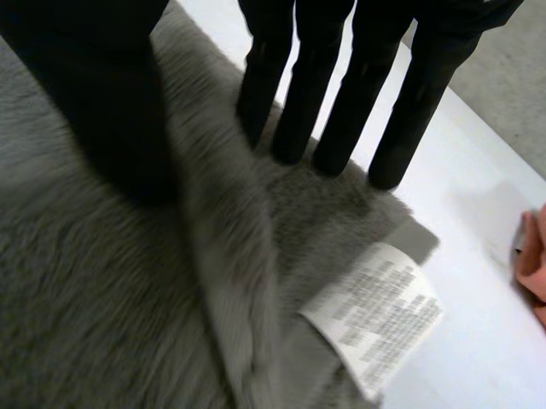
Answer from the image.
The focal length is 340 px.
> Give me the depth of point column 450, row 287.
21.4 centimeters.
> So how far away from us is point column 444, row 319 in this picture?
19.4 centimeters.
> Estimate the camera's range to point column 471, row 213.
29.5 centimeters.
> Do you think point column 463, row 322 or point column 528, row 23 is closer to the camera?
Point column 463, row 322.
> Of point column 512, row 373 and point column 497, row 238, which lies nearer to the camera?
Point column 512, row 373.
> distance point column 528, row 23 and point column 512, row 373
54.2 centimeters.
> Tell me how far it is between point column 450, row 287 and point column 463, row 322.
2.2 centimeters.
